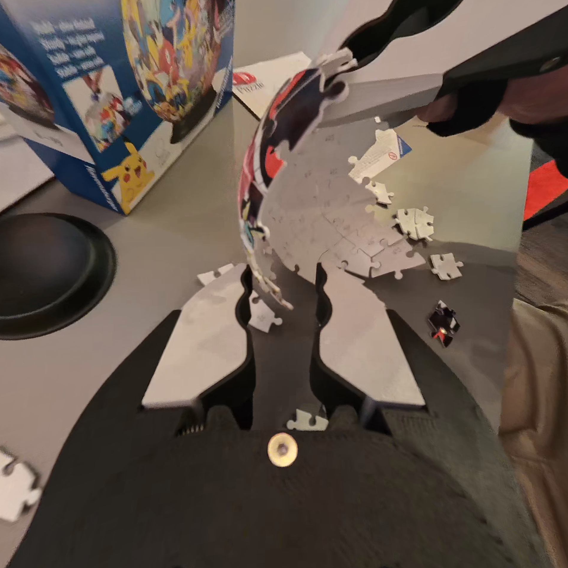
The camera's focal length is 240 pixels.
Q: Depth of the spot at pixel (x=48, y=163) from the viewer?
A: 0.157 meters
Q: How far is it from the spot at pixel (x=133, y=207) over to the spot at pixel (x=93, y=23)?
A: 0.107 meters
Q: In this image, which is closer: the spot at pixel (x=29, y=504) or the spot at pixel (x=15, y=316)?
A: the spot at pixel (x=29, y=504)
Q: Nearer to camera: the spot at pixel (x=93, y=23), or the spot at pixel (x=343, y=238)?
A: the spot at pixel (x=93, y=23)
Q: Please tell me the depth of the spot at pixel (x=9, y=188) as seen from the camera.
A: 0.173 meters
